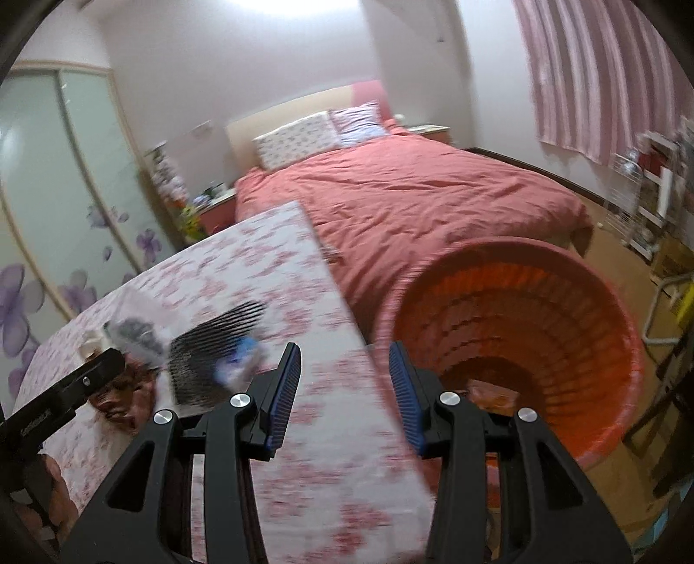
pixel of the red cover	412,191
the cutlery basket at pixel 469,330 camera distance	Cutlery basket not found
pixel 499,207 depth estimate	30.3 inches
